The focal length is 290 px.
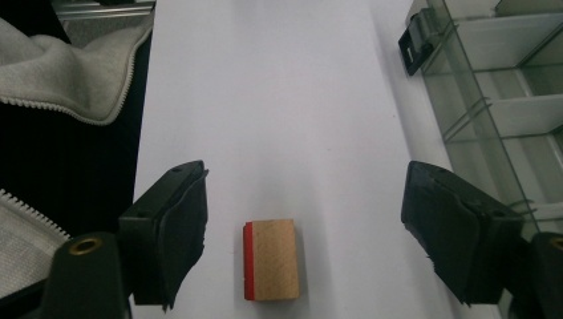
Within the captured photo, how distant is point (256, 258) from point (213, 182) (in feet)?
0.173

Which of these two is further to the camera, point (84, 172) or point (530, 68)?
point (84, 172)

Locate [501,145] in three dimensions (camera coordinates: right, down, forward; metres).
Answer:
(0.093, -0.006, 0.121)

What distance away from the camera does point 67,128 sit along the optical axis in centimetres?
21.9

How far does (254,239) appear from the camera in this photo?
0.135 metres

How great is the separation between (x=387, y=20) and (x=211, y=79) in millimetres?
132

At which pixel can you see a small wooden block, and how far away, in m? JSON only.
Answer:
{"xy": [270, 259], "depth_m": 0.132}

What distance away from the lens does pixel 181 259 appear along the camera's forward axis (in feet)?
0.253

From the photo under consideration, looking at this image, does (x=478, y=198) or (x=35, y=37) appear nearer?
(x=478, y=198)

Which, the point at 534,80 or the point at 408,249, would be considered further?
the point at 534,80

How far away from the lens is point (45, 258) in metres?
0.162

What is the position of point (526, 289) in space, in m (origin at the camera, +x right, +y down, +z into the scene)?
(0.051, 0.027, 0.060)

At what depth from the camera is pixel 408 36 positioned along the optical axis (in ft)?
0.592

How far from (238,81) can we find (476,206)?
0.155m

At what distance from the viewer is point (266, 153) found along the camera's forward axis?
169mm

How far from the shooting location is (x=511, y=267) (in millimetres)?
65

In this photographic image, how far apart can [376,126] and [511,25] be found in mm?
86

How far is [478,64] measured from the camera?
0.587ft
